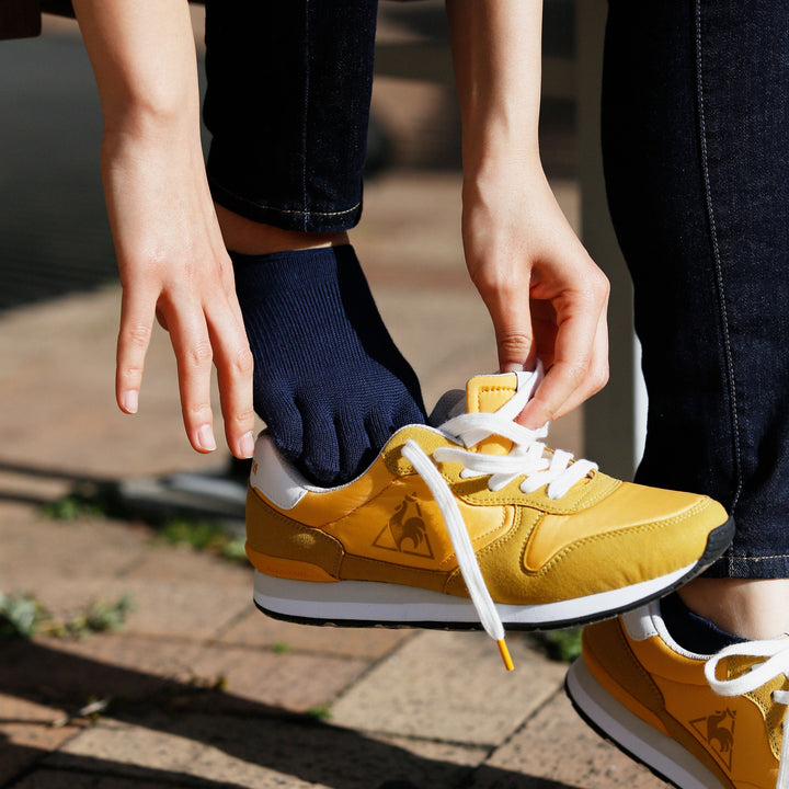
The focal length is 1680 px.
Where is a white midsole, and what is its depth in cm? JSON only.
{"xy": [435, 604], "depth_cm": 91.8}
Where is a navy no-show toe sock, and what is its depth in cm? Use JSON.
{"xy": [322, 362], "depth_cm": 97.6}
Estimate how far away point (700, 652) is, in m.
0.953
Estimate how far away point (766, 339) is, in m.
0.914
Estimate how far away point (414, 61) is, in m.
1.283
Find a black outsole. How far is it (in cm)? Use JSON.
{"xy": [699, 568], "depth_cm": 87.1}
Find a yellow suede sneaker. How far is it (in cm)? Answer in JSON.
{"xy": [470, 530], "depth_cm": 90.6}
